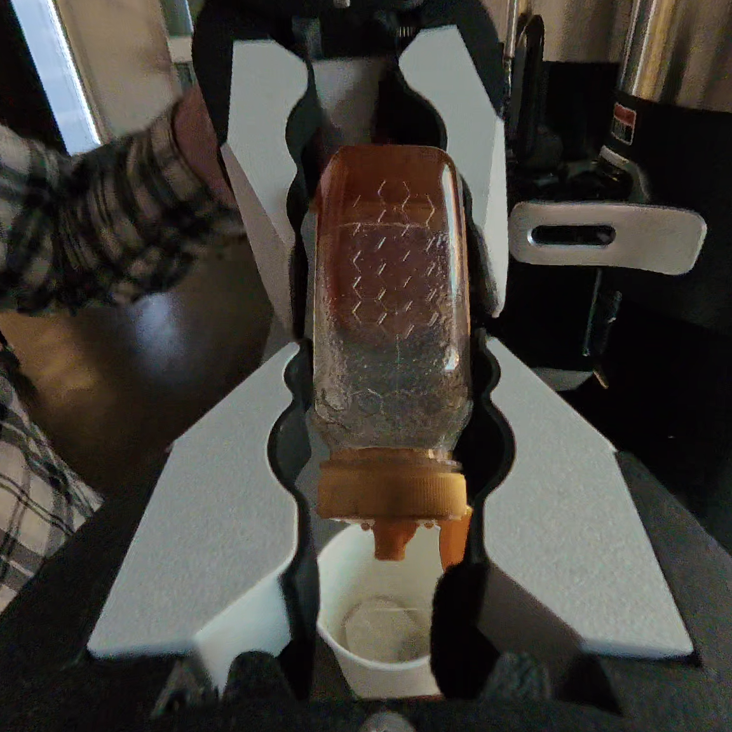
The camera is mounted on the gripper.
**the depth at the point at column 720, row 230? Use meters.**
about 0.268 m

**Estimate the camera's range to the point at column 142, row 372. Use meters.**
about 2.609 m

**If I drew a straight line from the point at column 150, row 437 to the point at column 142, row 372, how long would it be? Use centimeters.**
about 55.3 cm

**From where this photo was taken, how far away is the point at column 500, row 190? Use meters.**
about 0.165 m

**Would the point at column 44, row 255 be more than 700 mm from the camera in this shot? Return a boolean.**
false

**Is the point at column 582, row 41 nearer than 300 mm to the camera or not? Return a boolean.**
false

